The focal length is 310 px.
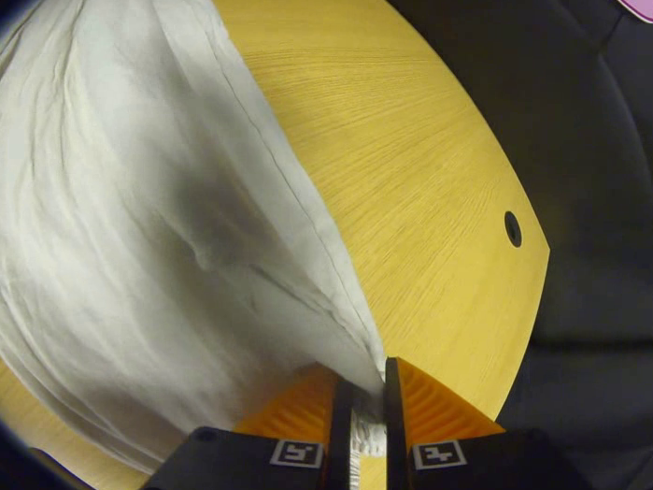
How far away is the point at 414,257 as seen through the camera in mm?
237

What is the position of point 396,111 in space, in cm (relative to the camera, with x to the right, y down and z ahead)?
(7.0, -16.0, 28.2)

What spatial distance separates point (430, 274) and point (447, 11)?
48.4 centimetres

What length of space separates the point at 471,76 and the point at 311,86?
33.7cm

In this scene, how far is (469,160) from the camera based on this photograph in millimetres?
339

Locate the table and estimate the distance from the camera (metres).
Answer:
(405, 161), 0.265 metres

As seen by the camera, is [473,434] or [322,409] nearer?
[473,434]

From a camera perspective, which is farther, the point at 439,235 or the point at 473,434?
the point at 439,235

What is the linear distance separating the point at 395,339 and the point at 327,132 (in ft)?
0.612

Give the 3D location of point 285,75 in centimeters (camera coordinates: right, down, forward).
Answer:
(-4.0, -15.7, 21.0)

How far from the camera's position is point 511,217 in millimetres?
370

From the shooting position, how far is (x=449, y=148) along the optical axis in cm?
31.9

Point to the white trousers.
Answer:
[125,208]

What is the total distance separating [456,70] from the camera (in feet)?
1.295

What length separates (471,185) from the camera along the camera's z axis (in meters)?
0.323

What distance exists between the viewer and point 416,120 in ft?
0.971

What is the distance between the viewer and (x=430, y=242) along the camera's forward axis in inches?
9.96

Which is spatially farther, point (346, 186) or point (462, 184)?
point (462, 184)

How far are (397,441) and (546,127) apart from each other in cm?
49.2
